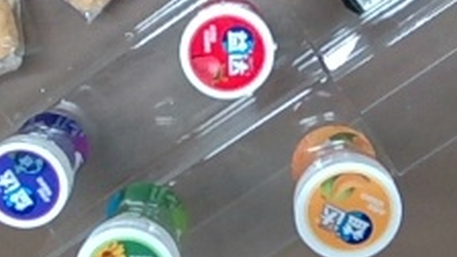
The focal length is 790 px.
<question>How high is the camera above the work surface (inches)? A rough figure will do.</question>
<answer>24 in</answer>
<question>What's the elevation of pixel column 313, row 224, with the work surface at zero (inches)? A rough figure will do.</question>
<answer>9 in</answer>
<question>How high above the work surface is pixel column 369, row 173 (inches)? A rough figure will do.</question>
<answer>9 in</answer>
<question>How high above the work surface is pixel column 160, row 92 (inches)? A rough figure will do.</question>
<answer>0 in</answer>
